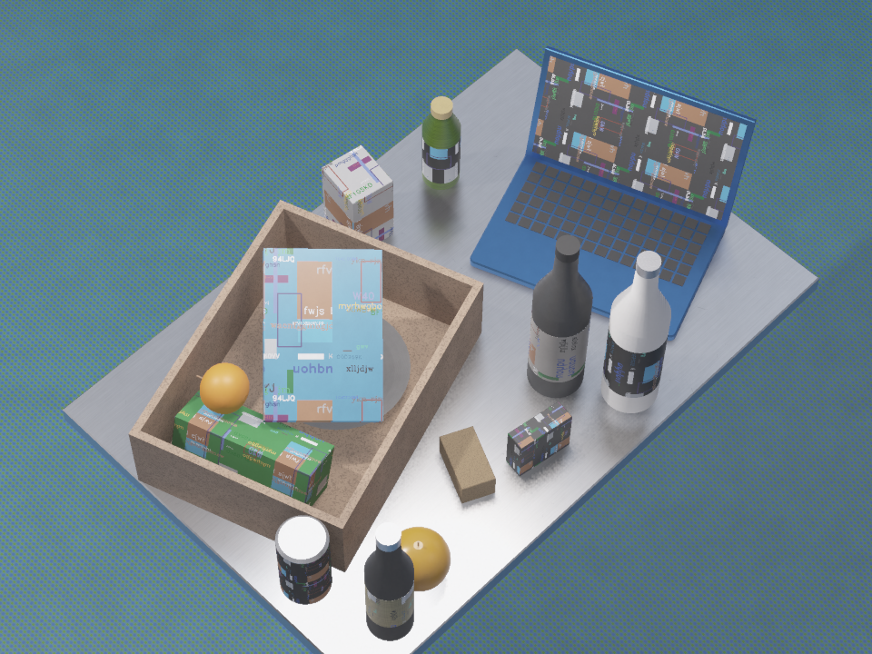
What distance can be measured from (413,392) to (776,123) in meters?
1.650

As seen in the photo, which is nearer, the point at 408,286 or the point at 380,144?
the point at 408,286

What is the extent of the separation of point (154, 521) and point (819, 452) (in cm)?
114.5

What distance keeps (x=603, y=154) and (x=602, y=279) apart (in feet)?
0.600

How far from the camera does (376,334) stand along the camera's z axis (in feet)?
9.482

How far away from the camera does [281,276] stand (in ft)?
9.464

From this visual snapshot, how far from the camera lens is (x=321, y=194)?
13.728ft

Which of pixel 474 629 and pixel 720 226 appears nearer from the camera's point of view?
pixel 720 226

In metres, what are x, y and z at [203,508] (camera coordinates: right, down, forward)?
(-0.298, 0.232, 2.890)

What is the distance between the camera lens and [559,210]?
10.278ft

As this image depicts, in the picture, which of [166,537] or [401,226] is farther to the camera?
[166,537]

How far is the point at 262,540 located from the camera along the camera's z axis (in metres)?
2.869

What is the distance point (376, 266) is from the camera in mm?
2903

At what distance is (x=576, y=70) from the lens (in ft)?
10.047

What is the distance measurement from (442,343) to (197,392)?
1.054 feet

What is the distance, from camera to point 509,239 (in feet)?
10.194

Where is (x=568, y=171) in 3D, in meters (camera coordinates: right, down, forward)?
(0.185, -0.219, 3.170)
